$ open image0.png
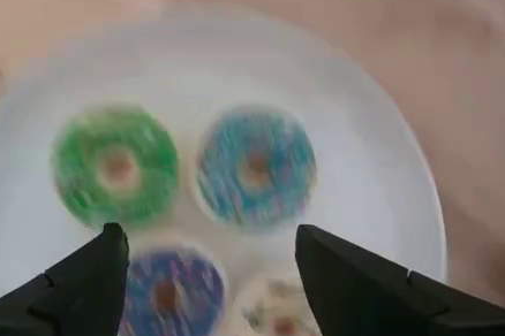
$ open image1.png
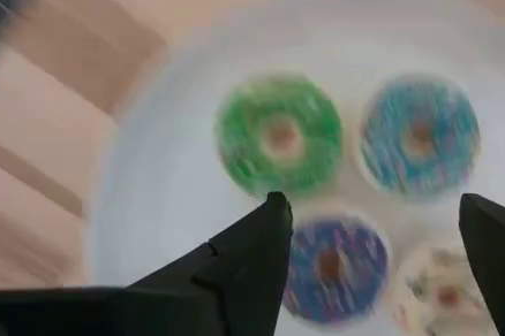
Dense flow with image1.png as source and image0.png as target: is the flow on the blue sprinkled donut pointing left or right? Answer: Left
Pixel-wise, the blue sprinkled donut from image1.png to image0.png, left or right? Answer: Left
